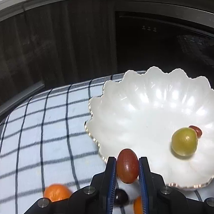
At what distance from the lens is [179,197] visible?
6.2 centimetres

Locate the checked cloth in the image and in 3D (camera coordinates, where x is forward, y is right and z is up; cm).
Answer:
(37, 128), at (32.8, -16.4, -4.5)

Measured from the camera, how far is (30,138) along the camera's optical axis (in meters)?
0.307

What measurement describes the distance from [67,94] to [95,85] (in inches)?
3.25

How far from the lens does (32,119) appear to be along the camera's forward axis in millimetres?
352

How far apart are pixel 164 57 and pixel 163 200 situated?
0.601 metres

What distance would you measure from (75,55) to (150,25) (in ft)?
1.167

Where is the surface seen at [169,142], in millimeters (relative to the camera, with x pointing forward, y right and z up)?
(256, 114, -63)

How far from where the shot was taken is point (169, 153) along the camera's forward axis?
0.775 feet

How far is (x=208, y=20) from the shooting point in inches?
13.62

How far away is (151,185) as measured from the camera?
79 millimetres

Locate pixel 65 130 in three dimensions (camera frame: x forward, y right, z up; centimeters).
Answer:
(31.4, -8.8, -4.9)

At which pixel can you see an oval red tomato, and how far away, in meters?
(127, 169), 0.105 meters

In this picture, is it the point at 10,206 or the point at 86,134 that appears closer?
the point at 10,206

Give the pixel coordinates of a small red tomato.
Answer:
(196, 130)

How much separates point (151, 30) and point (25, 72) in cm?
53.1

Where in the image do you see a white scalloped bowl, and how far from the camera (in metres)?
[154, 108], 0.330 metres

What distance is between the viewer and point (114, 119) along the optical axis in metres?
0.302

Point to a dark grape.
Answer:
(120, 197)

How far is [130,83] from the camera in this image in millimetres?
338

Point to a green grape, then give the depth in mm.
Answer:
(184, 143), 206 mm

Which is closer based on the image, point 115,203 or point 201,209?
point 201,209

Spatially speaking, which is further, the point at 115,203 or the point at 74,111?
the point at 74,111
